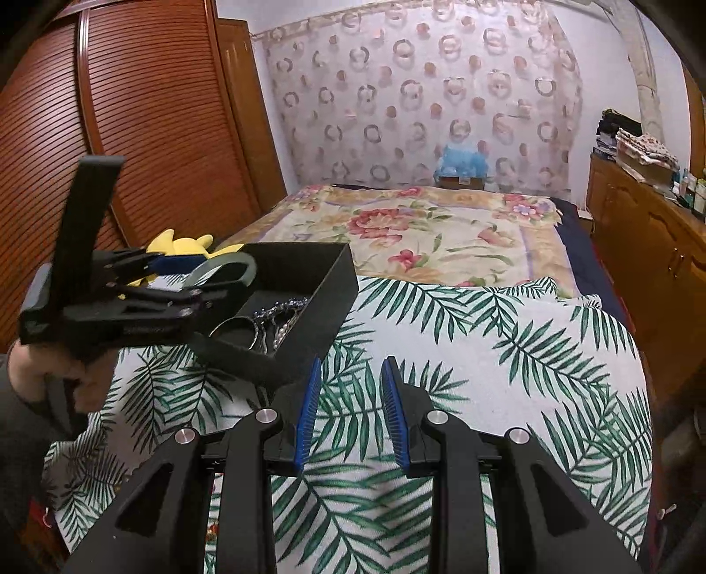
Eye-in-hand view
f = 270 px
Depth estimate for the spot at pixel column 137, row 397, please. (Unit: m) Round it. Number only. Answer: 0.21
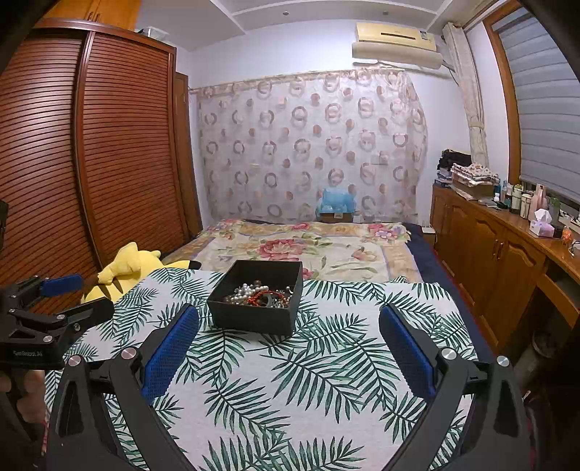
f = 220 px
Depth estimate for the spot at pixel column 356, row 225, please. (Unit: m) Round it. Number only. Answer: 1.48
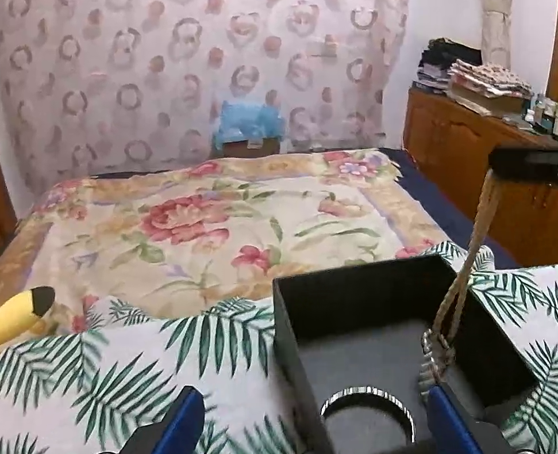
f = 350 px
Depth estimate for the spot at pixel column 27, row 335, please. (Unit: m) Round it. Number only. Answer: 0.56
